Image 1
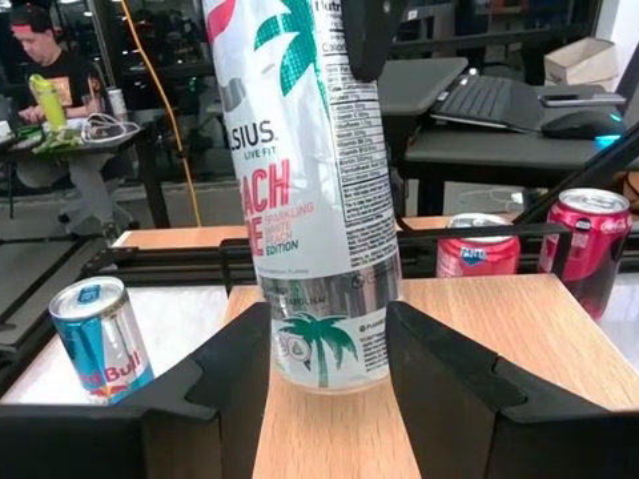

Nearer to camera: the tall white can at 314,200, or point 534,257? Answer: the tall white can at 314,200
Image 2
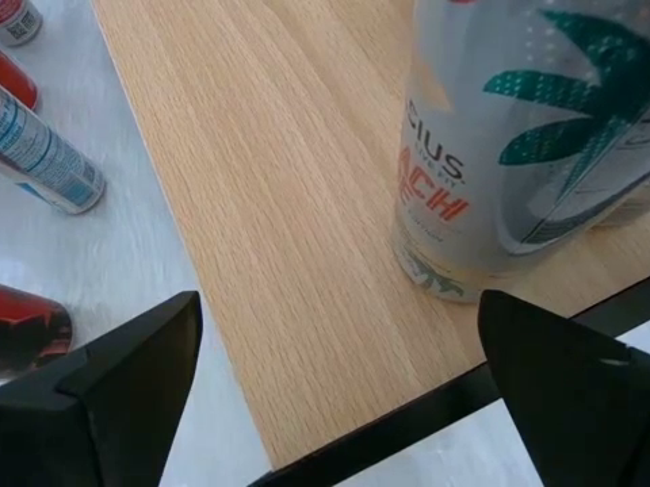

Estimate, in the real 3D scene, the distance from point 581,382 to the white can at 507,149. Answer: approximately 0.04 meters
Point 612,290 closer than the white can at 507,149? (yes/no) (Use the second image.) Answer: no
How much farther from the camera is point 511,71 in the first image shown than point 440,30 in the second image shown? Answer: 3.02 meters
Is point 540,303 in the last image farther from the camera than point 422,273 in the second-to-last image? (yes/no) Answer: no
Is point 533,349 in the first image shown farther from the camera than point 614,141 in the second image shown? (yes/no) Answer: yes
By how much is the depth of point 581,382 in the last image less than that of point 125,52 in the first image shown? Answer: 2.94 meters
